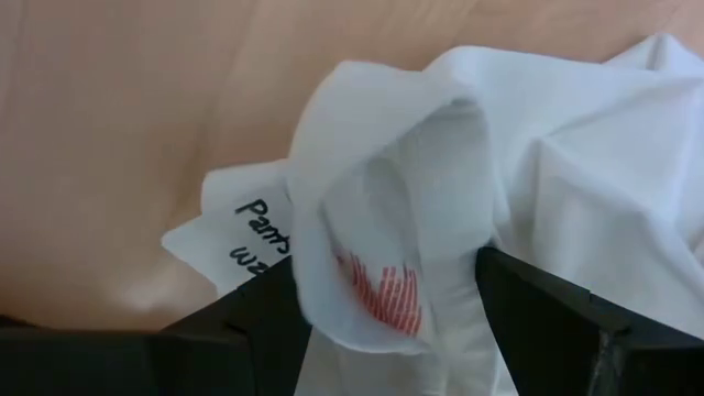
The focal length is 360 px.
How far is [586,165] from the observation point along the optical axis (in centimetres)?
11.4

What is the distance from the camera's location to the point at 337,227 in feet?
0.341

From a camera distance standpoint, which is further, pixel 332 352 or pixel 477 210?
pixel 332 352

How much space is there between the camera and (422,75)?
98 mm

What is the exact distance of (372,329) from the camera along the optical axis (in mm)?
113

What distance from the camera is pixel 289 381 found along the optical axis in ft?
0.263

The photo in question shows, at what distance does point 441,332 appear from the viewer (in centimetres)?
11.9

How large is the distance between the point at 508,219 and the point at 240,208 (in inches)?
3.38

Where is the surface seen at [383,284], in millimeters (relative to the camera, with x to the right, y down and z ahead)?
(9, 25, 110)

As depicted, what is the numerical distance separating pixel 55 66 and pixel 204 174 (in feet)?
0.160

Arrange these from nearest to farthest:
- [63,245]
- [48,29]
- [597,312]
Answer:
[597,312], [48,29], [63,245]

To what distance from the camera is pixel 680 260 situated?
119mm

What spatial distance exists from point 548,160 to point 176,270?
134mm

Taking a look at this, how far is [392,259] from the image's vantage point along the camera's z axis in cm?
10.9

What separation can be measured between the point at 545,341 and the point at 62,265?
0.155 m

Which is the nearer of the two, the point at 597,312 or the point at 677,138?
the point at 597,312

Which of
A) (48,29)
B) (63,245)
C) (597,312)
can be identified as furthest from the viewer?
(63,245)

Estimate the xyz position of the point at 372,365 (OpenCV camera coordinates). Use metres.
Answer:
(0.007, 0.066, 0.144)

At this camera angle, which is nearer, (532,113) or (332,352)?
(532,113)

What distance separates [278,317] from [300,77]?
69 mm

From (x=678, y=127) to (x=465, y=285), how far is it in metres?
0.086

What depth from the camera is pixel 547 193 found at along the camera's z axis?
0.115m

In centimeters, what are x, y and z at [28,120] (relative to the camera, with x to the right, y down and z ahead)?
(-9.8, -2.4, 10.5)
